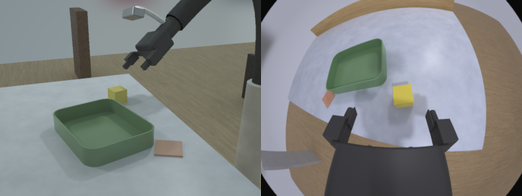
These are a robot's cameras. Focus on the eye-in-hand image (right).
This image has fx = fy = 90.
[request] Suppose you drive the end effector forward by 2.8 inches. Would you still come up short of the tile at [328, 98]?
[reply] yes
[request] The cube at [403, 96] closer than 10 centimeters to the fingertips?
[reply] yes
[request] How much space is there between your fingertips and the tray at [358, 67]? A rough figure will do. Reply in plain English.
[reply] The distance separating the tray at [358, 67] from the fingertips is 23 centimeters.
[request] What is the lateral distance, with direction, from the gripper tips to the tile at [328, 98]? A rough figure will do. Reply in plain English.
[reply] I need to move sideways to line up with the tile at [328, 98], and the move is 23 centimeters to the left.
